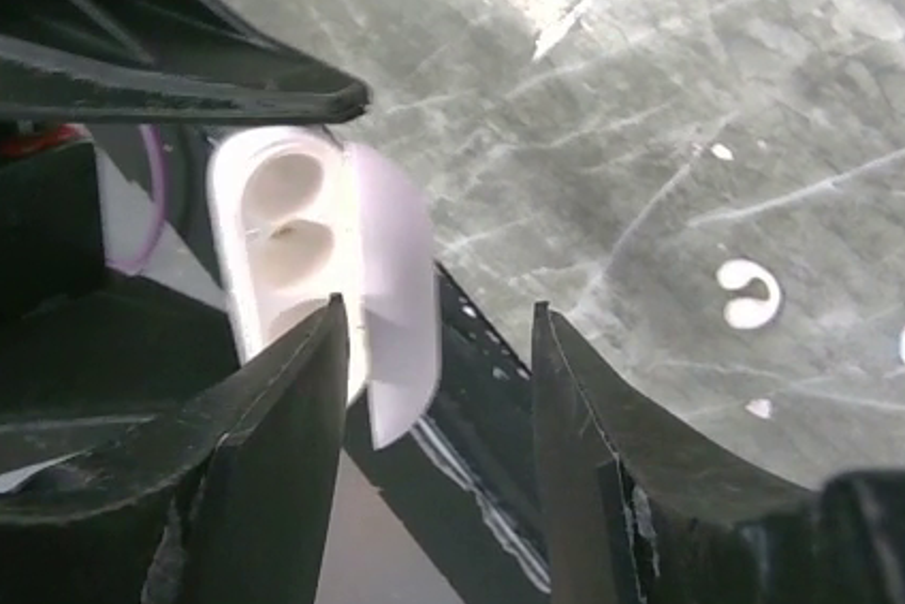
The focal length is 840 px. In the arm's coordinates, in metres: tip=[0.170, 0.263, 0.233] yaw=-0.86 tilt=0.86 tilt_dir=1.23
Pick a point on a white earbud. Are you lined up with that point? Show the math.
White earbud: at (745, 312)
Where the gripper would land if lowered straight down: (727, 193)
Gap right in the image ≈ 0.010 m
Gap up in the image ≈ -0.048 m
Image right, in the arm's axes = (cos(yaw), sin(yaw)) = (cos(-0.86), sin(-0.86)) = (0.652, -0.758)
Image up, in the arm's axes = (-sin(yaw), cos(yaw)) = (0.758, 0.652)
Move = gap right × image right + gap up × image up = 0.010 × (0.652, -0.758) + (-0.048) × (0.758, 0.652) = (-0.030, -0.039) m
Goal = tip + move = (0.170, 0.263) + (-0.030, -0.039) = (0.140, 0.224) m
Length of the move = √((-0.030)² + (-0.039)²) = 0.049 m
Lined up (within 0.02 m)? 0.049 ≥ 0.02, so no
